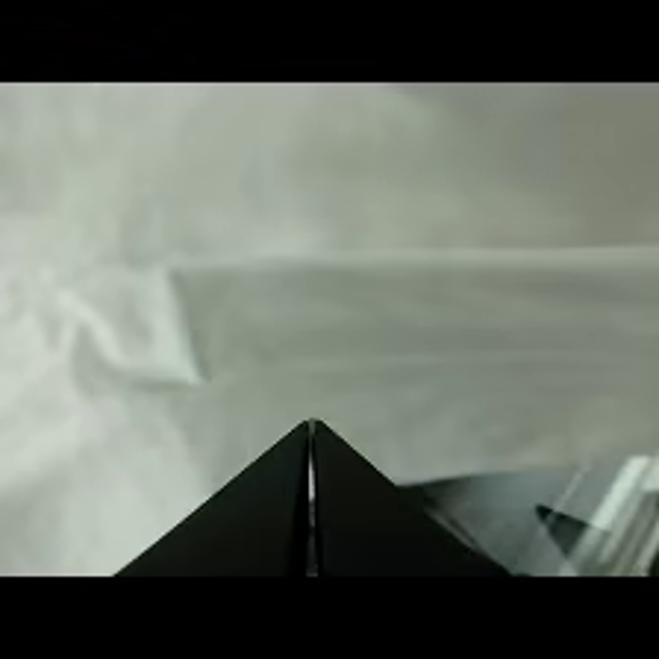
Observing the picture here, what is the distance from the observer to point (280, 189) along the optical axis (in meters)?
0.332

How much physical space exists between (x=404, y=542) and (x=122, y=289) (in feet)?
0.647

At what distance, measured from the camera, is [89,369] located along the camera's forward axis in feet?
0.905

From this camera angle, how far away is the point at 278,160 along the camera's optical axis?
12.94 inches

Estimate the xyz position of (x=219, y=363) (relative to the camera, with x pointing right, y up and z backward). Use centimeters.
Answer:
(-4.0, -1.0, -32.1)

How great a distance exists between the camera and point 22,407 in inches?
10.19

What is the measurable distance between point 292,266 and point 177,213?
7.0 centimetres

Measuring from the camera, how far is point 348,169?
36.0 cm

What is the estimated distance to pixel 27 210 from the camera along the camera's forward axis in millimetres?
252

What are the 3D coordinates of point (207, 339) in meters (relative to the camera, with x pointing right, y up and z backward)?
(-0.045, 0.001, -0.315)

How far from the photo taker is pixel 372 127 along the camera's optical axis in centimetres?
36.6

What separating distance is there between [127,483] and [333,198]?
170 mm

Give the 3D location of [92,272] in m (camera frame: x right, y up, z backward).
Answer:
(-0.082, 0.027, -0.271)

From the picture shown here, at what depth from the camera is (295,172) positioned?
1.106ft

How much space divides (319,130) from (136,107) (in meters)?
0.099

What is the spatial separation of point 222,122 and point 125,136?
0.158 feet

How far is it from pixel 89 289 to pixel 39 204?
0.036 meters

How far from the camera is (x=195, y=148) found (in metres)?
0.297
